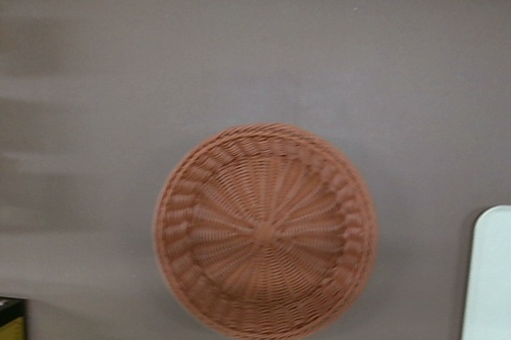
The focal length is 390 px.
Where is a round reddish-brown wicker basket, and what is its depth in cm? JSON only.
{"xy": [266, 226], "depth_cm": 56.0}
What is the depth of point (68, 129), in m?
0.56
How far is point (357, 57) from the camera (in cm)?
53.0
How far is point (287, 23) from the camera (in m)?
0.53
